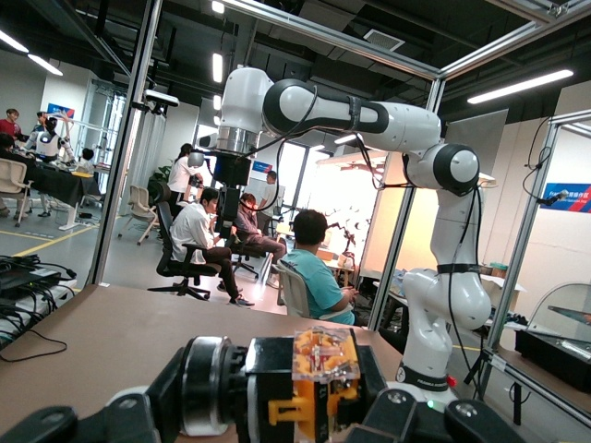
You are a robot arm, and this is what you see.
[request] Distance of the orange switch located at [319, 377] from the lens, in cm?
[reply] 12.0 centimetres
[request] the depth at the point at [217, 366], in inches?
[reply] 5.0 inches
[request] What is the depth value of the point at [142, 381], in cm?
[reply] 83.8 centimetres
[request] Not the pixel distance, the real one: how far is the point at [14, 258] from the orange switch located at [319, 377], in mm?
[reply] 1457 millimetres
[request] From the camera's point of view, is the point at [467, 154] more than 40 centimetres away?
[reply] yes
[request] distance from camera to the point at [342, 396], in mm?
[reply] 114 millimetres
